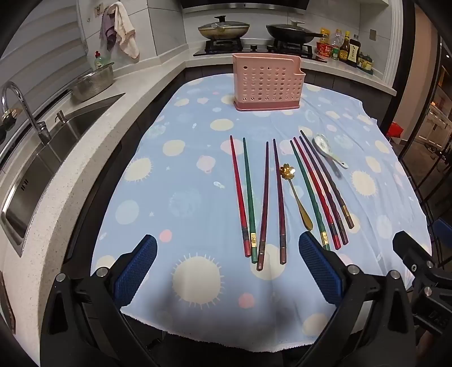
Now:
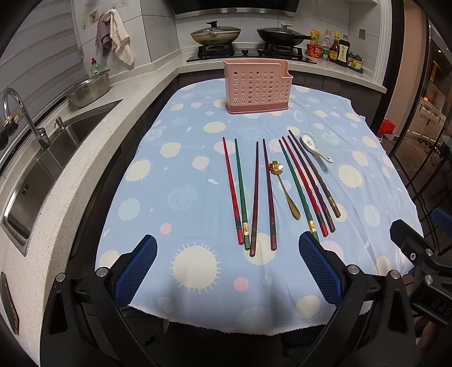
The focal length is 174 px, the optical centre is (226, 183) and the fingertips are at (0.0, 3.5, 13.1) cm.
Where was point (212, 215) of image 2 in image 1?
[216, 223]
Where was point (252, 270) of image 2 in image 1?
[259, 286]
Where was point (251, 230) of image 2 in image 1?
[259, 241]
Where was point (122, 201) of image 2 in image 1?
[120, 202]
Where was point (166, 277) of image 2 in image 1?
[165, 288]
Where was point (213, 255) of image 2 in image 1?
[217, 268]
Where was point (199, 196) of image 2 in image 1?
[203, 201]
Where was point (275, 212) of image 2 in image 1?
[286, 221]
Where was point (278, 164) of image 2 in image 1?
[290, 168]
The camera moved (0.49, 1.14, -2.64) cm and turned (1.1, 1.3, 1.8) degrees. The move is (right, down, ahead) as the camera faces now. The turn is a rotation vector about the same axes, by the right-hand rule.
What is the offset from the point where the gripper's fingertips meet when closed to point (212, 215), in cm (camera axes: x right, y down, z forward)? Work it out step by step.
Match in image 1: (216, 223)
Lens distortion: small
Corrected for the turn = (216, 223) rotated by (-1.1, -1.3, -1.8) degrees = (213, 227)
Parallax in y = 227 - 215 = 12 px
Pixels from centre = 227 - 183 = 44 px
Depth = (focal length * move down - pixels from centre * move ahead) / parallax = (174 * 1.14 - 44 * (-2.64)) / 12 = (198.36 - (-116.16)) / 12 = 314.52 / 12 = 26.2 cm
Right of the camera = (x - centre x) * depth / focal length = (212 - 226) * 26.2 / 174 = -2.1 cm
Down from the camera = (y - centre y) * depth / focal length = (215 - 183) * 26.2 / 174 = 4.8 cm
Offset = (right, down, depth) - fingertips = (-2.1, 4.8, 26.2) - (0.0, 3.5, 13.1) = (-2.1, 1.3, 13.1) cm
If I closed now, would that point be between the fingertips? no
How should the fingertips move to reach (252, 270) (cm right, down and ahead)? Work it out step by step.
Match in image 1: (259, 286)
Lens distortion: too large to triangulate
Estimated depth ~ 20.4 cm
Right of the camera ~ 3.4 cm
Down from the camera ~ 11.4 cm
Offset = (right, down, depth) - fingertips = (3.4, 11.4, 20.4) - (0.0, 3.5, 13.1) = (3.4, 7.9, 7.3) cm
If I closed now, would that point be between the fingertips? no
